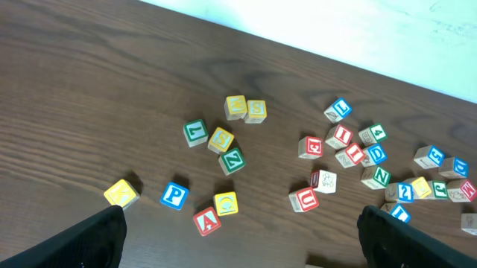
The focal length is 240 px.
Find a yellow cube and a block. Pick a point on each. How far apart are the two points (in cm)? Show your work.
Yellow cube: pixel (224, 199), depth ≈ 34.3 cm
Block: pixel (174, 196), depth ≈ 33.1 cm
Gap across the image ≈ 6.8 cm
Depth gap = 34.3 - 33.1 = 1.2 cm
Distance = sqrt(gap across the image^2 + depth gap^2) = sqrt(6.8^2 + 1.2^2) = 6.9 cm
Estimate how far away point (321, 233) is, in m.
0.387
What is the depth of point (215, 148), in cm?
37.0
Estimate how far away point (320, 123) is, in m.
0.448
